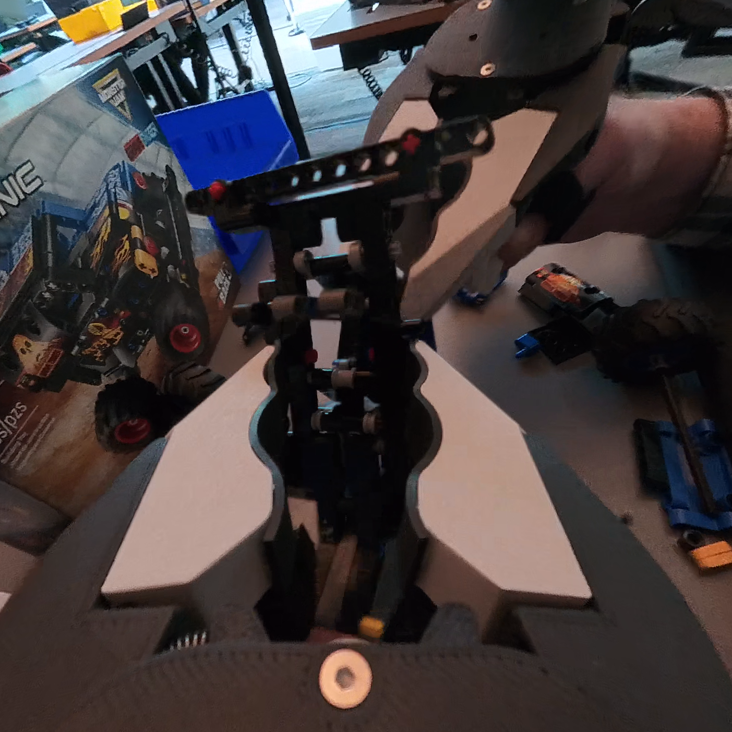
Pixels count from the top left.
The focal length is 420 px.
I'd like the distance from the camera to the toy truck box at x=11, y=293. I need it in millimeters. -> 192 millimeters
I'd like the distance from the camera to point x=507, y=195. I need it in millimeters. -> 156 millimeters
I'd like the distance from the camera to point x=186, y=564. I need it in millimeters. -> 63 millimeters
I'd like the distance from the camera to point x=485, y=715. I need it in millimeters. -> 45 millimeters
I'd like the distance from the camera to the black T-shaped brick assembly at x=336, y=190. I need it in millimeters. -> 116 millimeters
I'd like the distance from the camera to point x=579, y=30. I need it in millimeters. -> 169 millimeters
